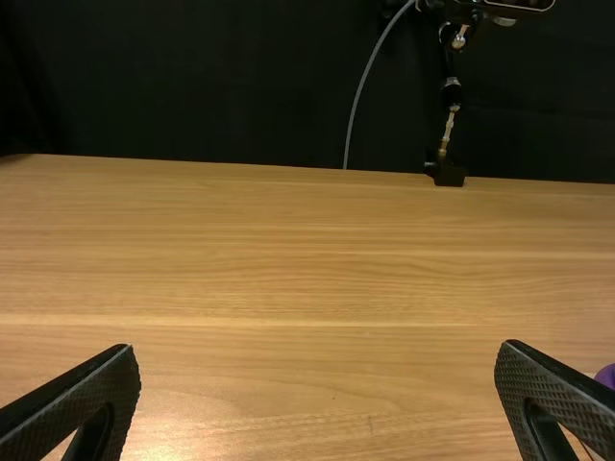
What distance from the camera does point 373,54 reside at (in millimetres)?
607

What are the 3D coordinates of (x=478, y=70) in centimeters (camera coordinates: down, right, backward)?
(-28.0, 29.6, -66.1)

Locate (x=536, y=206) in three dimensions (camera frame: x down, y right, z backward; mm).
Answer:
(-32, 336, -556)

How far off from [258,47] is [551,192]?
530 millimetres

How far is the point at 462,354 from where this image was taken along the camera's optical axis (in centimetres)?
29.4

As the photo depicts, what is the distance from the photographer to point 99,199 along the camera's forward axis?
0.46 metres

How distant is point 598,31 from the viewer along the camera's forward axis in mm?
640

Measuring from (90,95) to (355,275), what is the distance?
1.763 ft

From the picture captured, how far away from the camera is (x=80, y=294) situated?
0.32 meters

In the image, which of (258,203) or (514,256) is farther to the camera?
(258,203)

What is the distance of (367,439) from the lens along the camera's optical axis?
228mm

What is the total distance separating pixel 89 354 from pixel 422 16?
634mm

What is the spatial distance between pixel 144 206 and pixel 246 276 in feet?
0.62

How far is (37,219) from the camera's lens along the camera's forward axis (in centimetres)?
41.3

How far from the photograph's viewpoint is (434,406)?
0.824ft

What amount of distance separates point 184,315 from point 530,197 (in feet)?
1.78

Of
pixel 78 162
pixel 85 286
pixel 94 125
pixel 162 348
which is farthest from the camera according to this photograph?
pixel 94 125

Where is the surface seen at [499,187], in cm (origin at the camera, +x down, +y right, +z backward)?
(-6.6, 30.6, -60.8)

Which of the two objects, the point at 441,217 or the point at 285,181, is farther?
the point at 285,181

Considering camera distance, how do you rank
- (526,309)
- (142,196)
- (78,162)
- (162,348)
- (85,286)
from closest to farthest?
(162,348)
(85,286)
(526,309)
(142,196)
(78,162)

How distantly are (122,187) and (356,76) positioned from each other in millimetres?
404

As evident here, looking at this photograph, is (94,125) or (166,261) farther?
(94,125)

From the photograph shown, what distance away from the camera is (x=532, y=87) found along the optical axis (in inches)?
26.82
